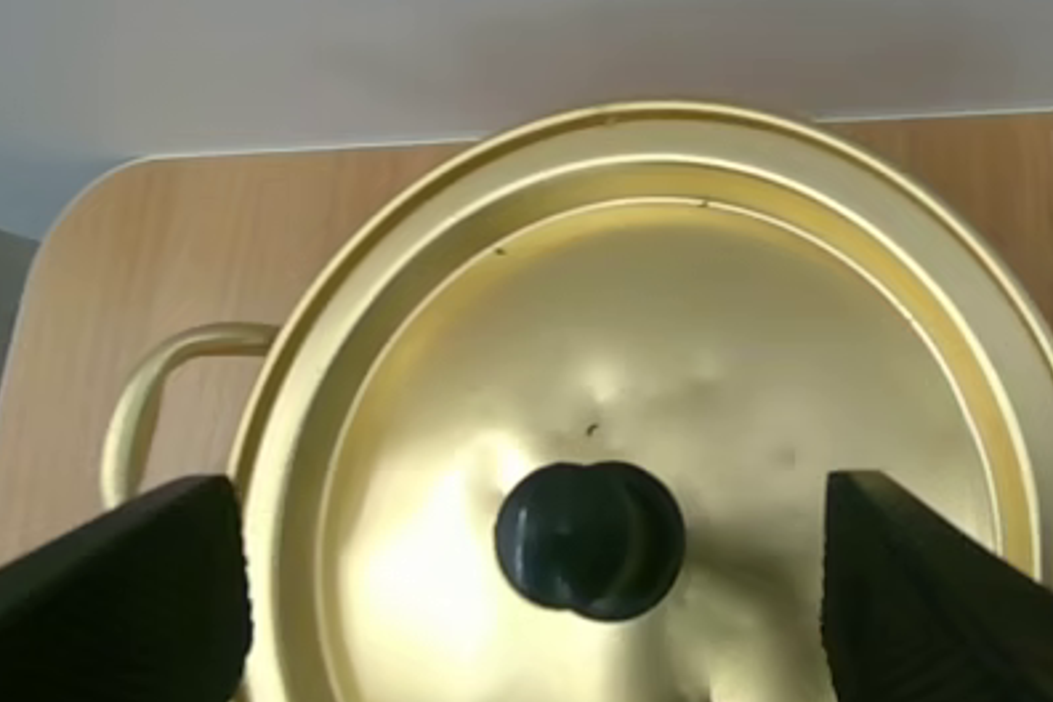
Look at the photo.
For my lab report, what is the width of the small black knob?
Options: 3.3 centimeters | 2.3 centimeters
3.3 centimeters

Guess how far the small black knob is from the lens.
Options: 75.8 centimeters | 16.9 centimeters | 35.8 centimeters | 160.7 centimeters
16.9 centimeters

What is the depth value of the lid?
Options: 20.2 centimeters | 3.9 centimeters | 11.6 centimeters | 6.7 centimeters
20.2 centimeters

